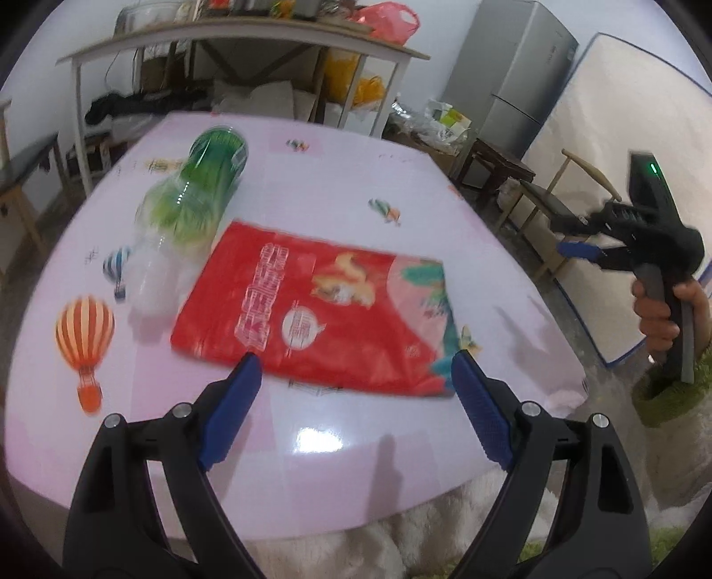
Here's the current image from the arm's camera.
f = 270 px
Going straight from the glossy pink tablecloth @ column 338, row 187 to point column 490, row 451 covers 0.349 meters.
Checking the shiny plastic red bag @ column 321, row 307 against the glossy pink tablecloth @ column 338, row 187, the farther from the camera turns out to be the glossy pink tablecloth.
Taking depth into account, the shiny plastic red bag @ column 321, row 307 and point column 241, row 270 are 0.070 meters apart.
Point column 414, row 345 lies at roughly 0.196 meters from the camera.
Taking depth into account, point column 455, row 280 and point column 240, row 229 are 0.228 meters apart.
